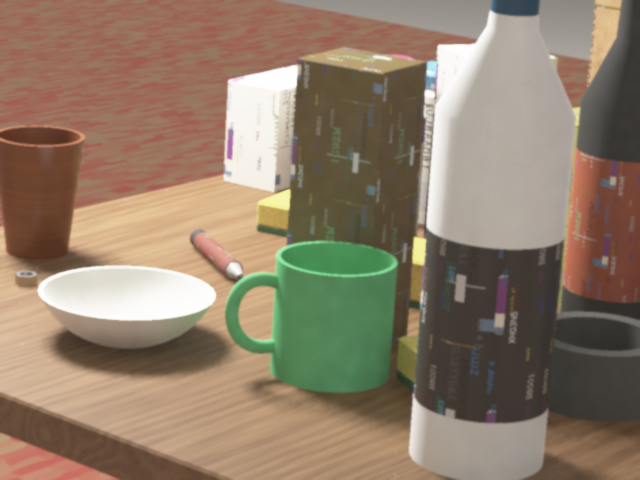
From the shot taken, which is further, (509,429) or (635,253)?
(635,253)

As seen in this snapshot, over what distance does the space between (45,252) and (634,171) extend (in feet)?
1.66

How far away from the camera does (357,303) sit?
1427 millimetres

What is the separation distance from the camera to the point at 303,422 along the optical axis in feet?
4.53

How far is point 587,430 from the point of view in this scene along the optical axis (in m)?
1.40

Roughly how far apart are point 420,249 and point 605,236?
0.18m

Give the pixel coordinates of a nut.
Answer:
(26, 278)

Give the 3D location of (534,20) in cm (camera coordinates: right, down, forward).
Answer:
(13.2, -13.5, 125.2)

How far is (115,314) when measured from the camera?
61.68 inches

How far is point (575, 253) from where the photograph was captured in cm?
156.6

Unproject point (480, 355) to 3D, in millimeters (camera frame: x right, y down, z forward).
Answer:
(101, 72, 1276)

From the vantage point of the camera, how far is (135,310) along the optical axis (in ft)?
5.16

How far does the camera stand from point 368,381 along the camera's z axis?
1.45m

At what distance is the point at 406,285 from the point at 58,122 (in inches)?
158.04

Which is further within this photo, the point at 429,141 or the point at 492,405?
the point at 429,141

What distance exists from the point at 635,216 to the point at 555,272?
27.4 centimetres

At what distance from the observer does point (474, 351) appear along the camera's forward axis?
4.186ft

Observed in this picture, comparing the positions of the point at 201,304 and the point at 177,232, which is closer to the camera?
the point at 201,304
